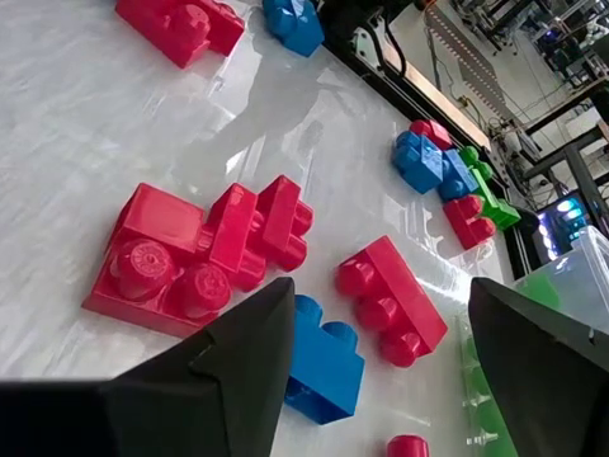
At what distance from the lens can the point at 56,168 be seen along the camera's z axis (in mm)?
240

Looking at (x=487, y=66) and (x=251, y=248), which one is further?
(x=487, y=66)

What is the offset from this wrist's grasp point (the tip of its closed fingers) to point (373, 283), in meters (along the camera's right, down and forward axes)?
(0.033, 0.024, 0.210)

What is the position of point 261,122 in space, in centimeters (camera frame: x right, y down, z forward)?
(-3.7, -9.4, 37.2)

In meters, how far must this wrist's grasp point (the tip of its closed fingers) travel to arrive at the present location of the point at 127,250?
0.142

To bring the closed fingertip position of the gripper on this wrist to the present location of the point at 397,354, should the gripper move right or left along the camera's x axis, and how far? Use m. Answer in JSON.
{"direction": "right", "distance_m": 0.050}

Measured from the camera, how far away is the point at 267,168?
347 mm

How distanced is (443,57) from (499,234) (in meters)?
3.510

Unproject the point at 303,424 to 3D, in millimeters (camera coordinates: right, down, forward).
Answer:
(0, 120, 252)

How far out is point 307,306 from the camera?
26.0cm

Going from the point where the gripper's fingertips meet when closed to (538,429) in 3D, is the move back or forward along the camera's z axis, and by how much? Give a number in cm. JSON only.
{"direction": "back", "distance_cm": 3.5}

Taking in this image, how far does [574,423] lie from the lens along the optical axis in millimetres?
63

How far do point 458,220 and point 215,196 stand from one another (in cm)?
32.4

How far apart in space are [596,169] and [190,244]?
12.928 ft

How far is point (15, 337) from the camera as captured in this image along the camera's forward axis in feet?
0.628

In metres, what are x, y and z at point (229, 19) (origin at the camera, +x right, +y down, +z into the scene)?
(-0.064, -0.180, 0.362)

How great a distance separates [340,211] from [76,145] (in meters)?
0.211

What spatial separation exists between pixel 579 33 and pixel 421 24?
1878 millimetres

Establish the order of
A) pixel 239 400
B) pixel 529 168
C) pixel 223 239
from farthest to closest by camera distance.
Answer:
pixel 529 168, pixel 223 239, pixel 239 400

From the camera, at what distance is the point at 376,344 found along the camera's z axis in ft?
1.056

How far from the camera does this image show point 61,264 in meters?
0.217

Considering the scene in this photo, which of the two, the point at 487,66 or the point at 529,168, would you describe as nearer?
the point at 529,168

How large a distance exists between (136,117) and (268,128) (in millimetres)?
116

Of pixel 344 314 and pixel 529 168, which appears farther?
pixel 529 168

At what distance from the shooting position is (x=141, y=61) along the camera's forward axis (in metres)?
0.320

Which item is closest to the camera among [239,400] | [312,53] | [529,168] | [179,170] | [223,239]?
[239,400]

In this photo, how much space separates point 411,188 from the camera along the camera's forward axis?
0.486m
